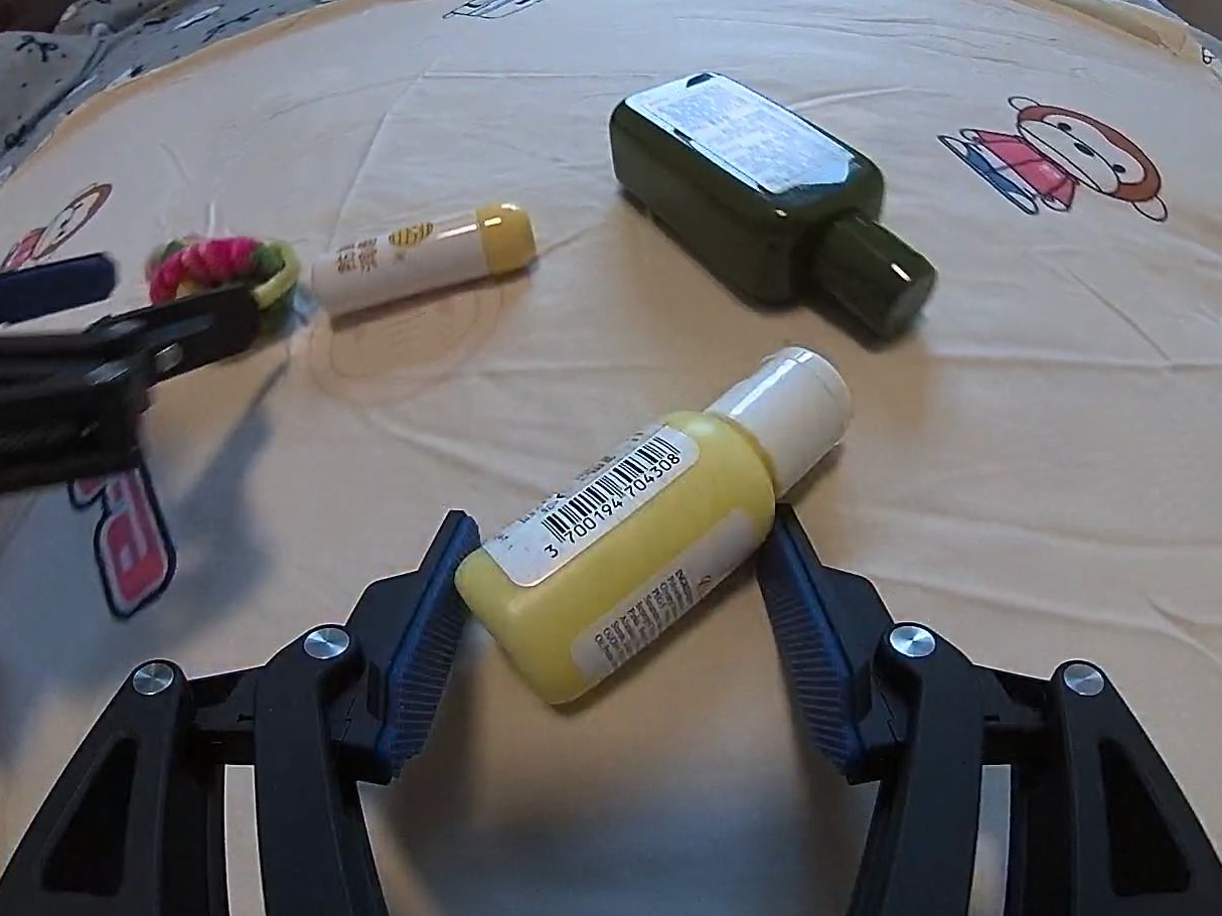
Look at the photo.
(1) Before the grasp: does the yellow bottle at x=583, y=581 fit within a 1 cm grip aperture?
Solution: No.
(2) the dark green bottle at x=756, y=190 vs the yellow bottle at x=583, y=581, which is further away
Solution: dark green bottle
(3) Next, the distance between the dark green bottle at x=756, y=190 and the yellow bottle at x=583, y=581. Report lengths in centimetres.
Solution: 10.4
